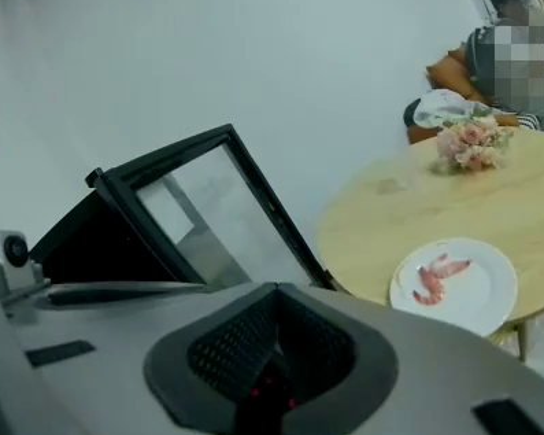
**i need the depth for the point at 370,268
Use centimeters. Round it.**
Its depth is about 31 cm.

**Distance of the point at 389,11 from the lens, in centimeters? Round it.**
I'd say 82 cm.

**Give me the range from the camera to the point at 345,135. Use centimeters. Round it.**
100 cm from the camera.

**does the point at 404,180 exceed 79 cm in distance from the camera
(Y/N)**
N.

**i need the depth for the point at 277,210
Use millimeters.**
Roughly 612 mm from the viewpoint.

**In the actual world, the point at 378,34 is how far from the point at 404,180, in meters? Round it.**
1.13 m

